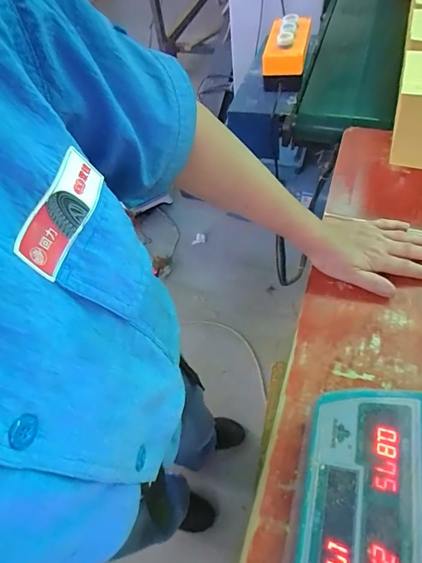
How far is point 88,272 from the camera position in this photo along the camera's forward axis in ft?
0.701

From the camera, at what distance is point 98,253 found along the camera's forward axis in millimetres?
217

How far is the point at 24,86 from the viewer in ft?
0.611

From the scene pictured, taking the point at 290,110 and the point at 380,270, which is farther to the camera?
the point at 290,110

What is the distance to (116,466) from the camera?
0.227 m

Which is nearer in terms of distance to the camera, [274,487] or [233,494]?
[274,487]

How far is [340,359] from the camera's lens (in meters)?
0.417

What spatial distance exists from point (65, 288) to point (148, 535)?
1.904 feet

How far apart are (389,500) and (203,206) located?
1.312m

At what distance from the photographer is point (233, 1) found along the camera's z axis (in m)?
1.030

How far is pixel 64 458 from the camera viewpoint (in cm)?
20.1

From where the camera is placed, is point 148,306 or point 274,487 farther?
point 274,487

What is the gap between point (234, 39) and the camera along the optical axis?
1.147 metres

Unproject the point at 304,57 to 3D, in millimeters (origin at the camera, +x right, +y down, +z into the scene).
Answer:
(160, -385, 631)

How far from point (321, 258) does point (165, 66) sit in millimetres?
281

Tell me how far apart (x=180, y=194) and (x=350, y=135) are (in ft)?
3.016

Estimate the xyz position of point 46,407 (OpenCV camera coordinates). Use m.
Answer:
(-0.087, 0.066, 0.193)

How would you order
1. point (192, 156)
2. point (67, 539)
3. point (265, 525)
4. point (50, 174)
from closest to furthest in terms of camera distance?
point (50, 174) < point (67, 539) < point (265, 525) < point (192, 156)

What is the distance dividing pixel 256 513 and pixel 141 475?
0.471 ft

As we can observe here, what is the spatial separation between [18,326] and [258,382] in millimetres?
1139

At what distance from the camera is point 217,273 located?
58.16 inches

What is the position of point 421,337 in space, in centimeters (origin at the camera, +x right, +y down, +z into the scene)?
(24.4, 6.5, 42.6)

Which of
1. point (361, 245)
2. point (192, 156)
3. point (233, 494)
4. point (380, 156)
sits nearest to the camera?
point (192, 156)
